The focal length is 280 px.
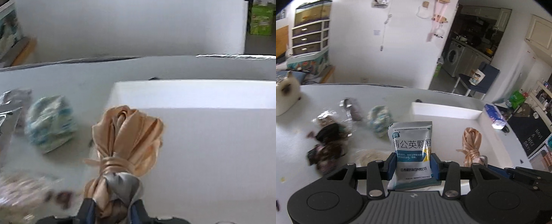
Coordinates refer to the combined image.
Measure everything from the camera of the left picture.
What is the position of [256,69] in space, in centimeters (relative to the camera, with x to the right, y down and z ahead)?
(24.1, -8.9, 53.1)

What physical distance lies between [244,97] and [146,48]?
107.4cm

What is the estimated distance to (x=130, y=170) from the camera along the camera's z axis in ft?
0.508

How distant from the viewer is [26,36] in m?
1.434

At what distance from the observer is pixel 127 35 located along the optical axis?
141.3 centimetres

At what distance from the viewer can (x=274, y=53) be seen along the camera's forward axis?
211.4 cm

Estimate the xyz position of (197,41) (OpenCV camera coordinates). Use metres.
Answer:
(0.309, -0.366, 1.404)

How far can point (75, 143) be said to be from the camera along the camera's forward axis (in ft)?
1.355

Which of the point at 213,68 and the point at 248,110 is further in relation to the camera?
the point at 213,68

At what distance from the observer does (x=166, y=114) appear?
44.1 centimetres

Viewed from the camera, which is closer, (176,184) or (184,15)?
(176,184)

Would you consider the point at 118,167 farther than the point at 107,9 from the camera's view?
No

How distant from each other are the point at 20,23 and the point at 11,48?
0.589ft

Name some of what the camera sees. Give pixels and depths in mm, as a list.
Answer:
- blue-patterned cloth ball (50,123): 390 mm

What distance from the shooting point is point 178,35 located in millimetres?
1393

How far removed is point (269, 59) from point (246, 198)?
365 mm

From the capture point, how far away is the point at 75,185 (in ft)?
1.148

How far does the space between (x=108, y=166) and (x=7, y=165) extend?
0.981 feet
